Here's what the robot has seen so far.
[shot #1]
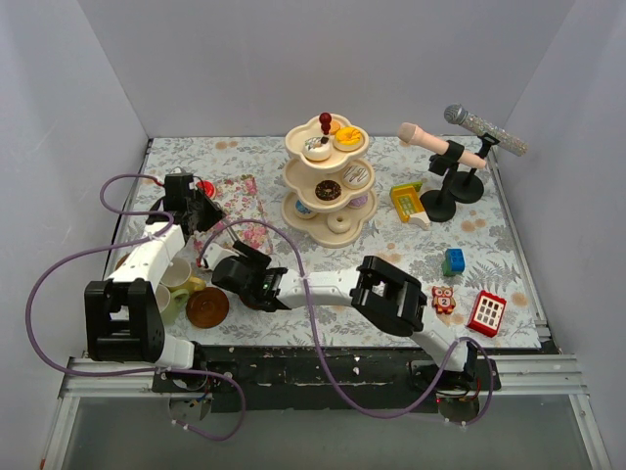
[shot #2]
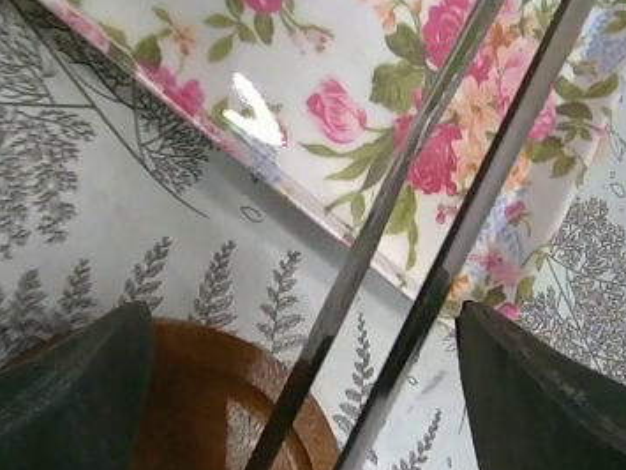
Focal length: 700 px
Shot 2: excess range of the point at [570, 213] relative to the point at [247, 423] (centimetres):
7.6
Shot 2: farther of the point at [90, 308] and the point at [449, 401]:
point at [449, 401]
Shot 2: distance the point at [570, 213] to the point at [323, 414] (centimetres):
12.0
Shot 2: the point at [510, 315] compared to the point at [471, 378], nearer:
point at [471, 378]
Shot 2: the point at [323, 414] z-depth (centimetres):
19.8
